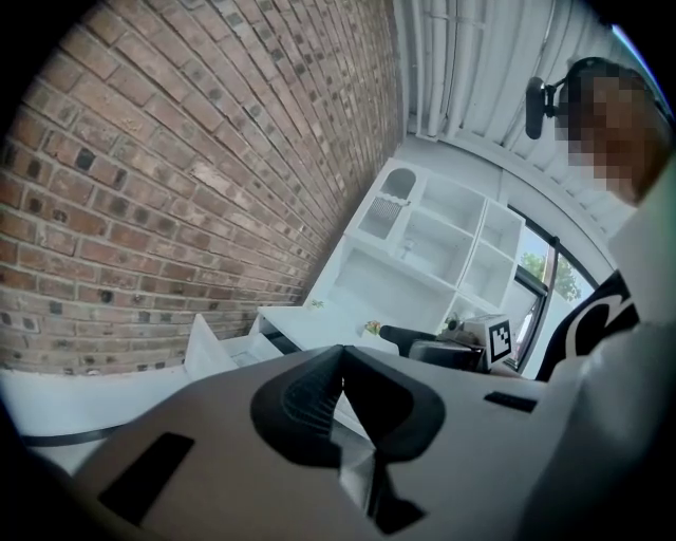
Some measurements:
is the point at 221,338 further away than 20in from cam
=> yep
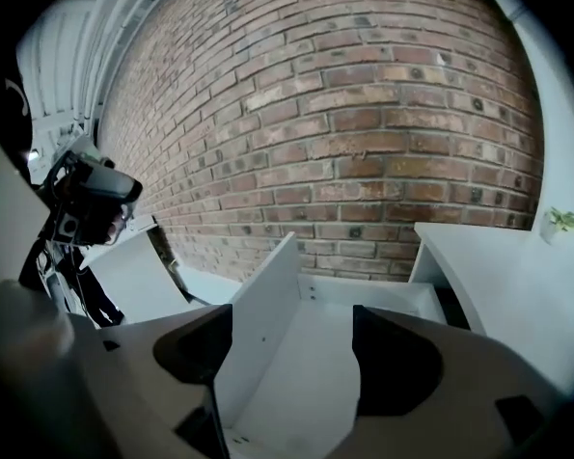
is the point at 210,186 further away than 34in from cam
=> nope
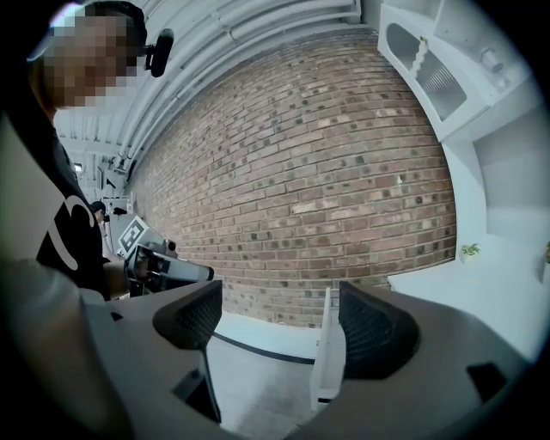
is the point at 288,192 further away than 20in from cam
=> yep
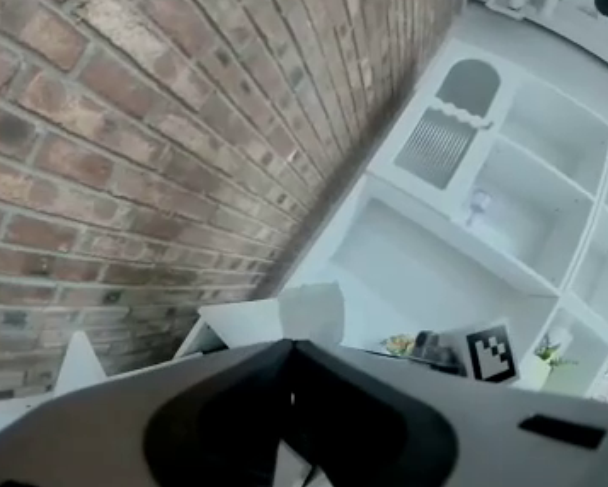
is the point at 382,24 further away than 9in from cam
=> yep
